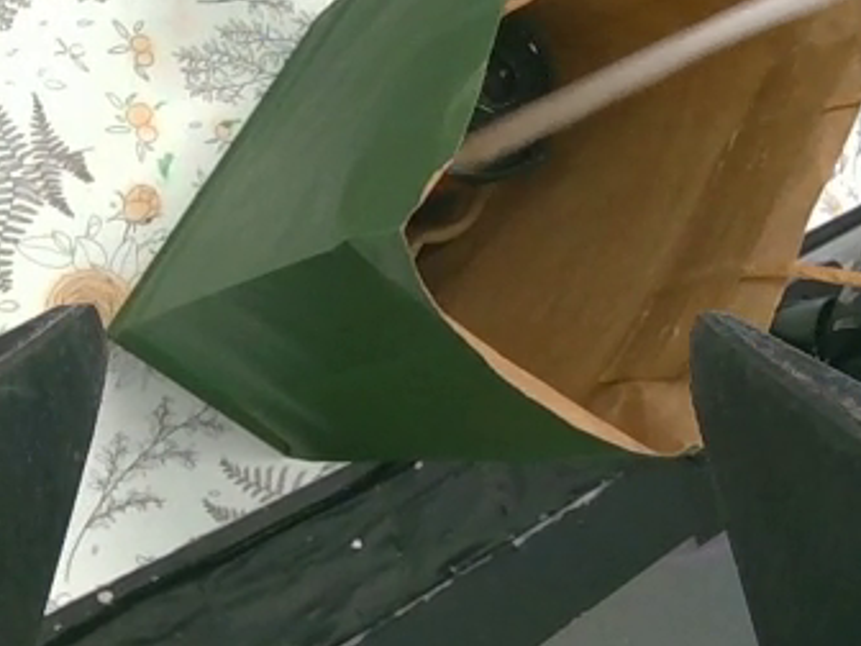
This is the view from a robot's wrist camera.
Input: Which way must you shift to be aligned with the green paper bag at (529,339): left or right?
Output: Right
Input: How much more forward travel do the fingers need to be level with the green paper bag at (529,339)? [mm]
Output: 124 mm
